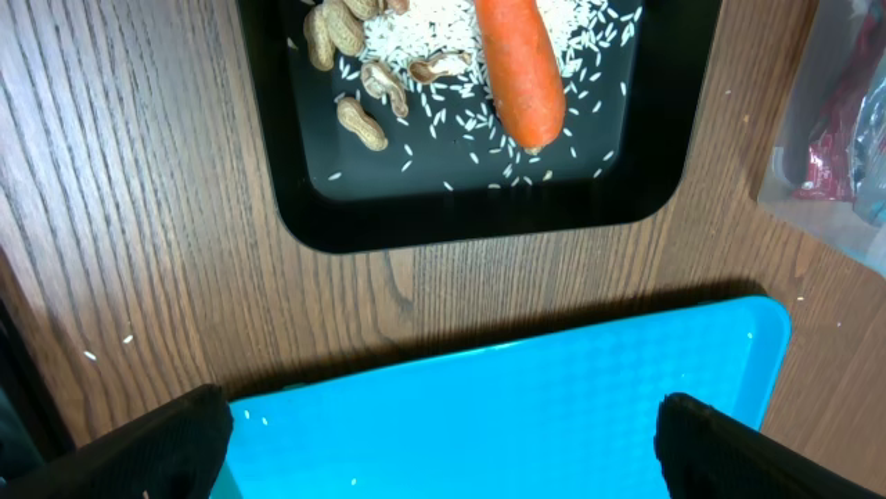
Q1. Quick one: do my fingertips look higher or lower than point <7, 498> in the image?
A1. higher

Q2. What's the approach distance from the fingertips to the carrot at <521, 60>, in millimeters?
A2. about 132 mm

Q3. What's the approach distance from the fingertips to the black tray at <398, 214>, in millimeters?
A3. about 141 mm

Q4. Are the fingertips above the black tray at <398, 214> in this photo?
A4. nope

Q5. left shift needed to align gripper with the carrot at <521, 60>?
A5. nope

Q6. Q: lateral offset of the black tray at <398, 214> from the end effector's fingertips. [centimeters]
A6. 2.3 cm to the left

